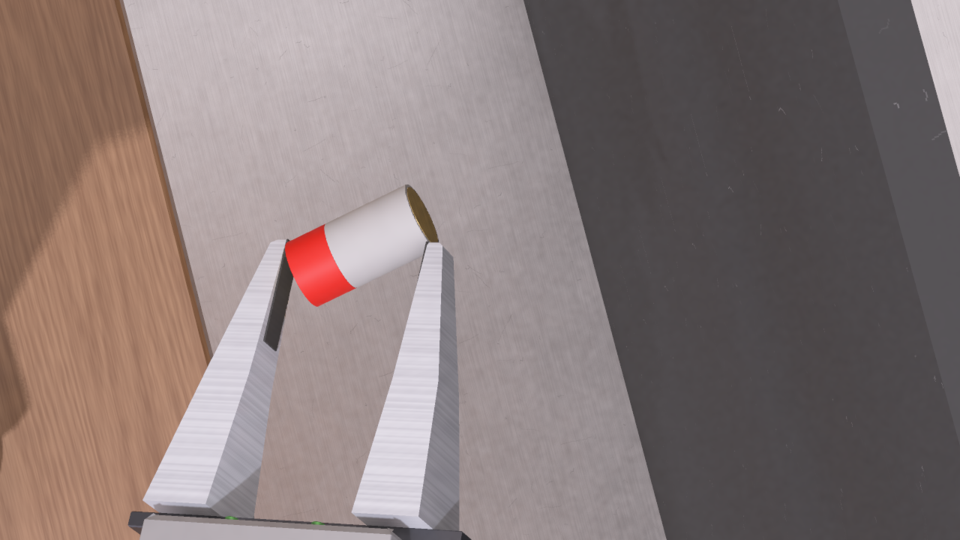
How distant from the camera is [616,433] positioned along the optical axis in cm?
232.1

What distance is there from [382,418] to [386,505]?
3.6 cm

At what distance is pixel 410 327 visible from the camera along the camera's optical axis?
1.170 metres

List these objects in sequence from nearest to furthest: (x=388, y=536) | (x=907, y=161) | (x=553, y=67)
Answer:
(x=907, y=161) → (x=388, y=536) → (x=553, y=67)

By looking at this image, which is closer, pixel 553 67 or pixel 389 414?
pixel 389 414

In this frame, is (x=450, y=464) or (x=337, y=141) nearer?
(x=450, y=464)

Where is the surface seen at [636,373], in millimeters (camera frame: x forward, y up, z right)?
(2181, -68, 103)

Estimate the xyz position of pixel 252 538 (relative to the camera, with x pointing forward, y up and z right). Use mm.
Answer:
(1140, -92, -78)

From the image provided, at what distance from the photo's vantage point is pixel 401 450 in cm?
114.3

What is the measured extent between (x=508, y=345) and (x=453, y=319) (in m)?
1.148

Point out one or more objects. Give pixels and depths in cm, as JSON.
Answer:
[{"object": "battery", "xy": [361, 245], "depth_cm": 118.8}]

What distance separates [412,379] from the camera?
115.9 centimetres

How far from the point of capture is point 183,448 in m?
1.178

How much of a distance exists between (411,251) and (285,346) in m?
1.143

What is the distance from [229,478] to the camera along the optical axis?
1175 millimetres

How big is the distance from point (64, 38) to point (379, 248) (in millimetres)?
260

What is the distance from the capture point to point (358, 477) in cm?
231.7

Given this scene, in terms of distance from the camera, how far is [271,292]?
120.1cm
